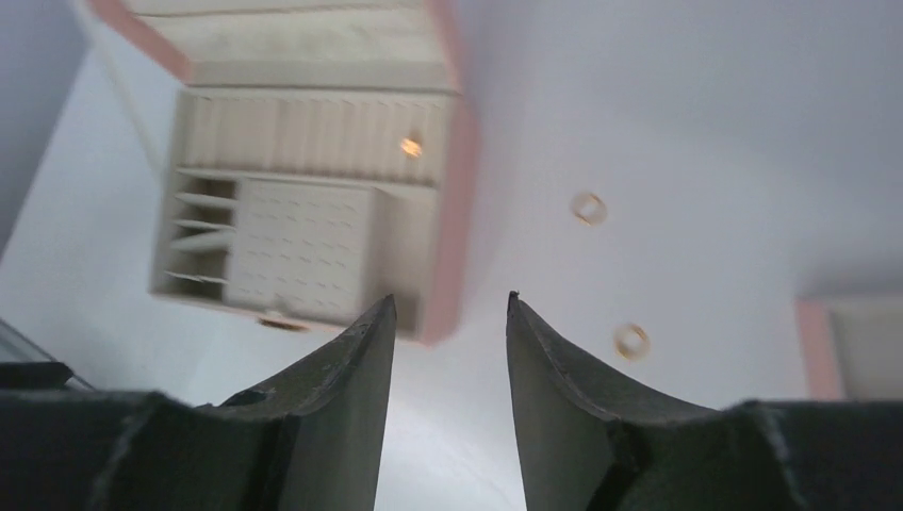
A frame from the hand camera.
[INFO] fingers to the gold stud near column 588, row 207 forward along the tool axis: 17.1 cm
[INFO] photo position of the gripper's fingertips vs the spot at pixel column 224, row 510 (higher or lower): higher
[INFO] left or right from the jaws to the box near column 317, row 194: left
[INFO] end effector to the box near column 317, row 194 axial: 16.1 cm
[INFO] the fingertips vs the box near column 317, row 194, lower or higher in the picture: lower
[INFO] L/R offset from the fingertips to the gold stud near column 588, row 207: 10.5 cm to the right
